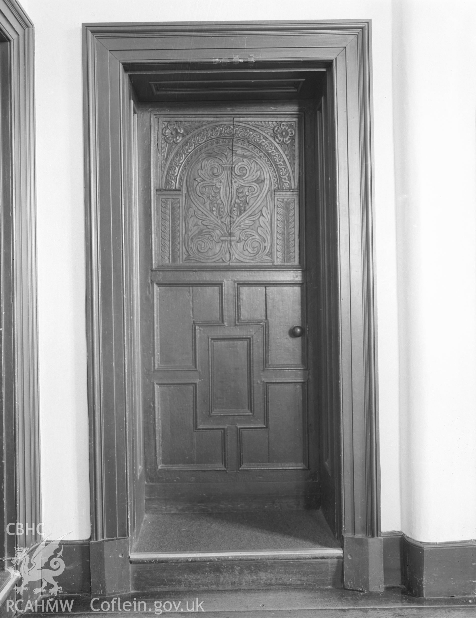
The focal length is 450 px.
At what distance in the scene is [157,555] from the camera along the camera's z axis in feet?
6.72

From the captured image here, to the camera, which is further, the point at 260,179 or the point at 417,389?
the point at 260,179

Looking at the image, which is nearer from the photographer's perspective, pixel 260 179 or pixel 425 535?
pixel 425 535

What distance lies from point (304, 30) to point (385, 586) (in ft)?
8.41

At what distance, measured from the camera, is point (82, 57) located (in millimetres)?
2033

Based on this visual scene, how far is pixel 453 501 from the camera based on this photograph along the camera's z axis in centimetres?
202

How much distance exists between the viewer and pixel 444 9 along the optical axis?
6.49 ft

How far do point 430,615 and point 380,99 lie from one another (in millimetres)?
2250

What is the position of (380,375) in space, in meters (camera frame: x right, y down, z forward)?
(0.66, 0.31, 2.10)

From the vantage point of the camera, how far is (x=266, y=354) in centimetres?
250

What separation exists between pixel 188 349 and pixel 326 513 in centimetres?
113

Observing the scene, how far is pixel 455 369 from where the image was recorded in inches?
79.4

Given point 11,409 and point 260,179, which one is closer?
point 11,409

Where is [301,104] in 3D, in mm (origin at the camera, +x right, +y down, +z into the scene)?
(345, -1116, 2455)

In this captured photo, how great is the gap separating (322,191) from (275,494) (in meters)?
1.65

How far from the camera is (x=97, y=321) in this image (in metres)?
2.04

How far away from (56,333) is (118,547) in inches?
39.6

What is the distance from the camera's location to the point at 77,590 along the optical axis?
2027 mm

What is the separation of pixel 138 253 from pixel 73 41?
1.00 metres

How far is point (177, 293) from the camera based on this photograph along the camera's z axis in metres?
2.47

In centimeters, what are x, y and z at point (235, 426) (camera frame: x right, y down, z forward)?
(-2, 65, 249)
